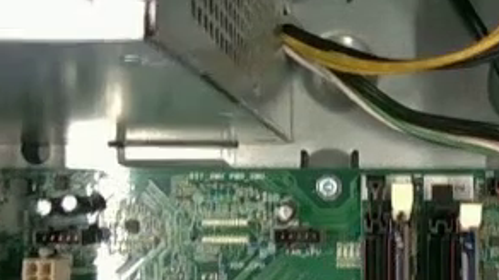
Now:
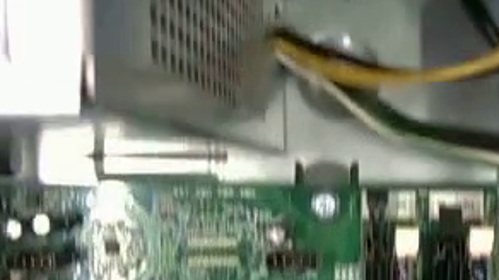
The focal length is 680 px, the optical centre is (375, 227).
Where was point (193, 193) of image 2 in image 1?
[208, 177]
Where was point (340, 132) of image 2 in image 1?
[342, 123]
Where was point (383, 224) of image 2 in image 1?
[381, 203]
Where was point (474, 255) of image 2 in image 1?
[464, 228]
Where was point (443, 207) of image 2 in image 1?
[436, 186]
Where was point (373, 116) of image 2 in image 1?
[372, 105]
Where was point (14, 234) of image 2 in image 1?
[44, 213]
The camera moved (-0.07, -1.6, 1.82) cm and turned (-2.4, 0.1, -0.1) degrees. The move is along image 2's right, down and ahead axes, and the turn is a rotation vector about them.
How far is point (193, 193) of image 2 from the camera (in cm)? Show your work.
Match in image 1: (208, 177)
Lens distortion: small
Corrected for the turn = (208, 177) rotated by (2.4, -0.1, 0.1) degrees = (206, 148)
Shift in y = 148 - 193 = -45 px
Pixels from centre = 148 - 227 = -79 px
Depth = (focal length * move down - pixels from centre * move ahead) / shift = (680 * (-1.6) - (-79) * 1.82) / (-45) = (-1088 - (-143.78)) / (-45) = -944.22 / (-45) = 21.0 cm
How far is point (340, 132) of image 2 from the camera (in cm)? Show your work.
Match in image 1: (342, 123)
Lens distortion: small
Corrected for the turn = (342, 123) rotated by (2.4, -0.1, 0.1) degrees = (341, 94)
Shift in y = 94 - 132 = -38 px
Pixels from centre = 94 - 227 = -133 px
Depth = (focal length * move down - pixels from centre * move ahead) / shift = (680 * (-1.6) - (-133) * 1.82) / (-38) = (-1088 - (-242.06)) / (-38) = -845.94 / (-38) = 22.3 cm
